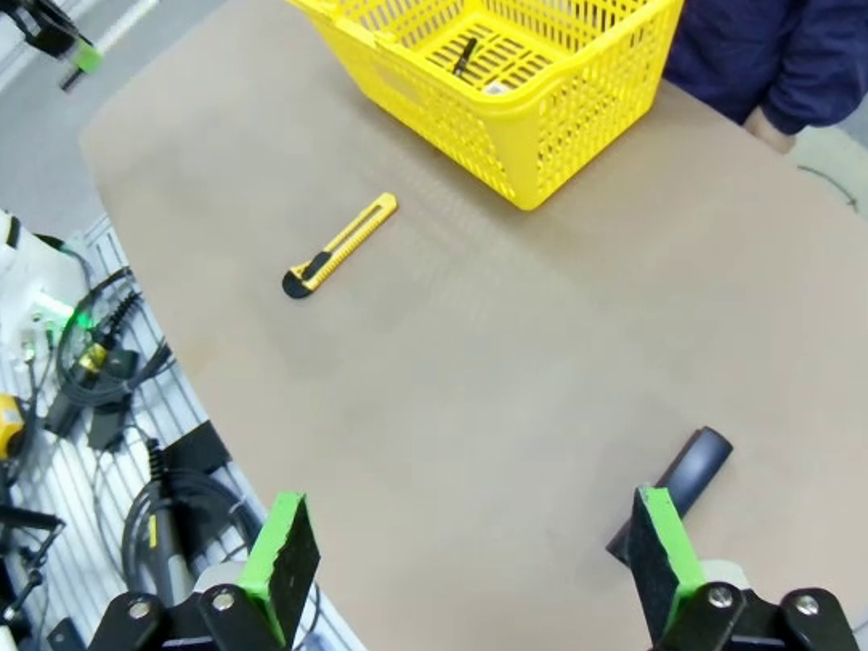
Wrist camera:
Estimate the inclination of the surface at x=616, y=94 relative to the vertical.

9 deg

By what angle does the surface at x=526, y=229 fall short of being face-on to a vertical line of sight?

0 deg

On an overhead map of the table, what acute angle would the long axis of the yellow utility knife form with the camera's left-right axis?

39 deg

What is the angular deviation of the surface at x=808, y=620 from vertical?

41 deg

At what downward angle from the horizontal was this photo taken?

63 deg

